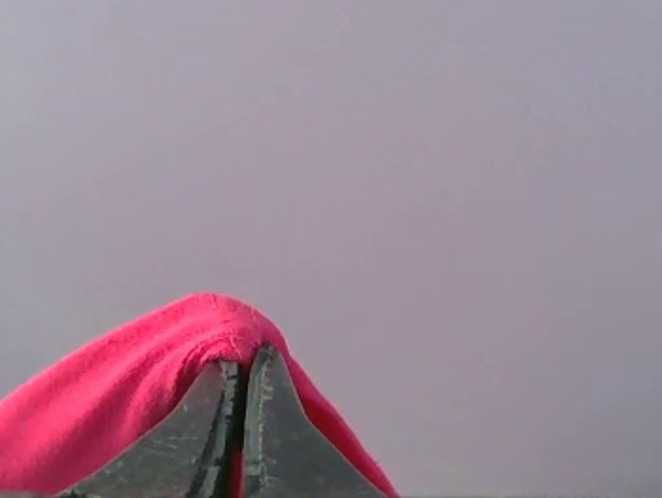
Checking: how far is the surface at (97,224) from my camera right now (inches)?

It's 25.7 in away.

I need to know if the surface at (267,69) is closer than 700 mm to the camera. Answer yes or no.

Yes

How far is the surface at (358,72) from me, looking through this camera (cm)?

Depth: 52.4 cm.

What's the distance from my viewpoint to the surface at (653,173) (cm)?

I'd estimate 52.0 cm.

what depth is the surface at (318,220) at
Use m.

The depth is 0.598 m.

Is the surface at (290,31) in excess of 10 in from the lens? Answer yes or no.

Yes

